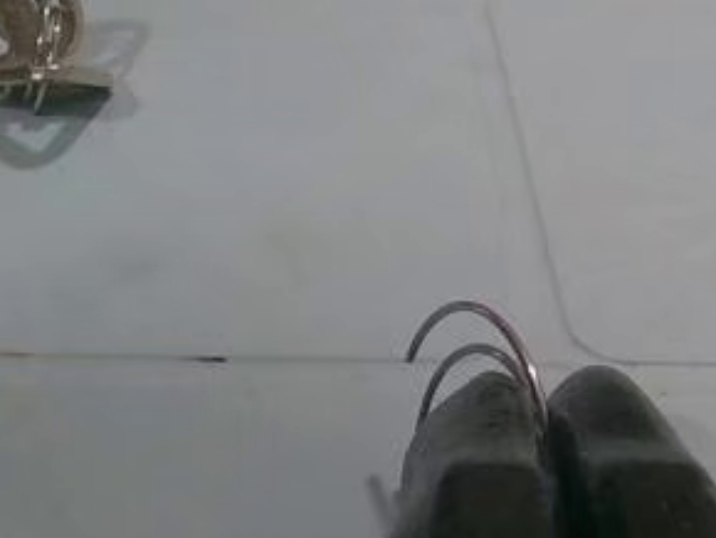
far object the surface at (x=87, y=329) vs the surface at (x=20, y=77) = surface at (x=20, y=77)
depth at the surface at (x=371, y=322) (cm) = 13
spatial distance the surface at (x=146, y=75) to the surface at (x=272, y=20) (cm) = 3
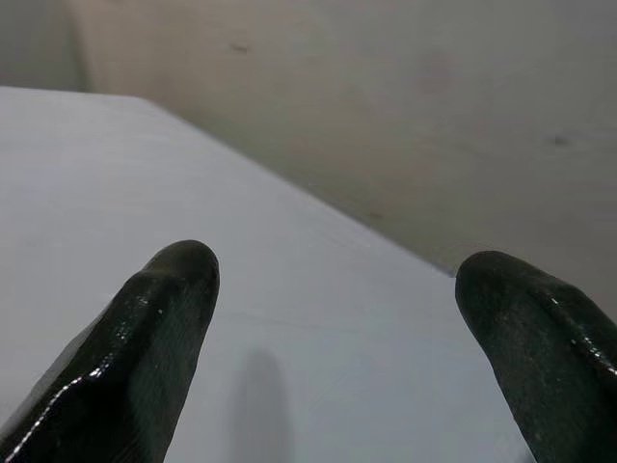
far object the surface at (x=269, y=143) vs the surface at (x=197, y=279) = surface at (x=269, y=143)
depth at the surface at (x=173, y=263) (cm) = 8
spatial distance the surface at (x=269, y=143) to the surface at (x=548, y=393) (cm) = 80
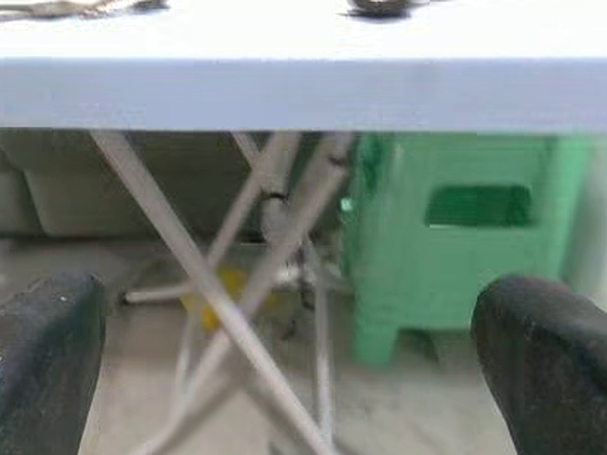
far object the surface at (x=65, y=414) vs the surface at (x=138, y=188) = surface at (x=138, y=188)
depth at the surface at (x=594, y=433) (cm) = 7
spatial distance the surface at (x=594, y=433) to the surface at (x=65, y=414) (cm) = 7
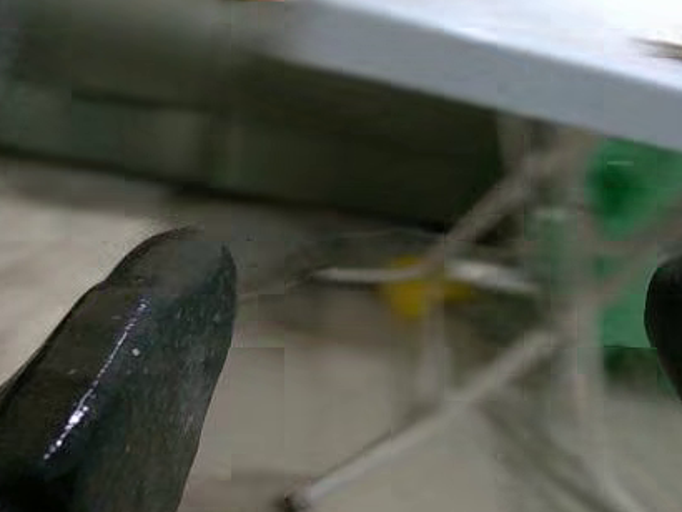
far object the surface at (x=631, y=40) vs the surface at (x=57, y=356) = surface at (x=631, y=40)
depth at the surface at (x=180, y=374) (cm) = 8
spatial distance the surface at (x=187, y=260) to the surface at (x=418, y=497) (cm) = 95
